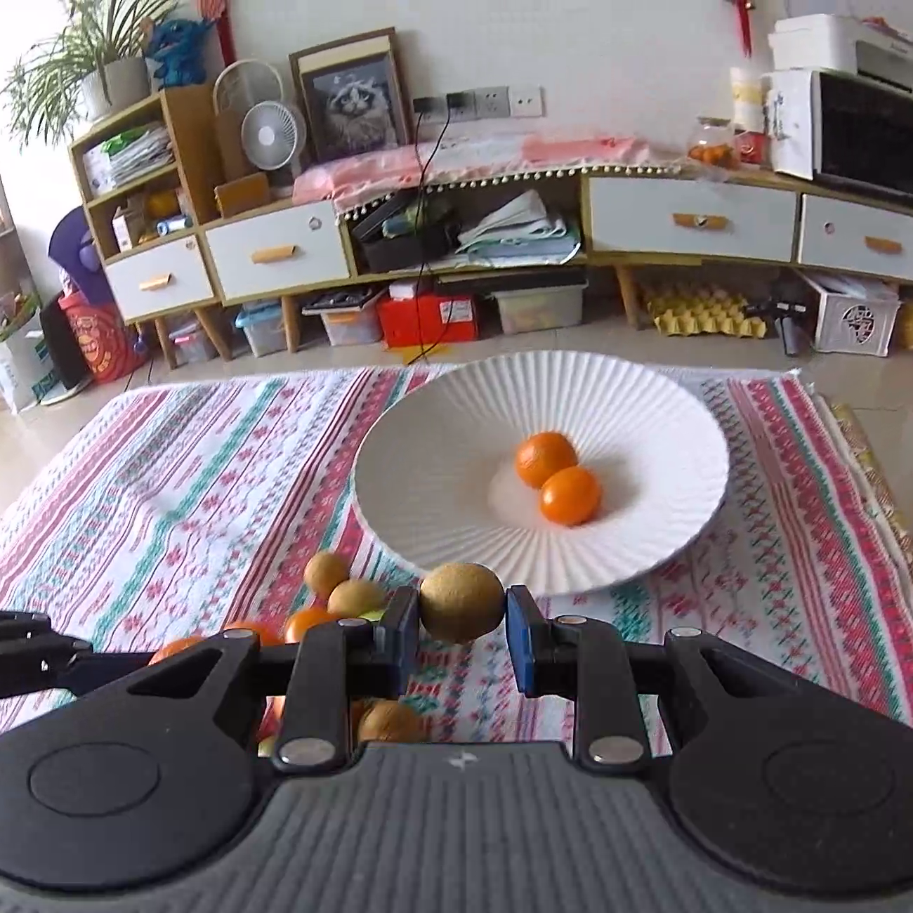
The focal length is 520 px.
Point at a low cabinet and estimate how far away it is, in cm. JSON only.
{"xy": [690, 218], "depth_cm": 93.3}
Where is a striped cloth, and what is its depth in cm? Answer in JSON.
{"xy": [183, 492], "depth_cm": 37.2}
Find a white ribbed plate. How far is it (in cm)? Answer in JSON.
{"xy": [436, 450], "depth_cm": 33.2}
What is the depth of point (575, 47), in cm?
93.9
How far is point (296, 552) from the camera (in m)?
0.307
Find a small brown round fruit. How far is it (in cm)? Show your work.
Pixel: (461, 602)
Edge pixels: (458, 643), (465, 562)
Apparent size = sqrt((465 - 458)**2 + (643 - 562)**2) = 81 px
Physical size ~ 2.2 cm
Depth = focal length * physical size / apparent size = 520 * 2.2 / 81 = 14.1 cm
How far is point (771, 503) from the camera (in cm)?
27.5
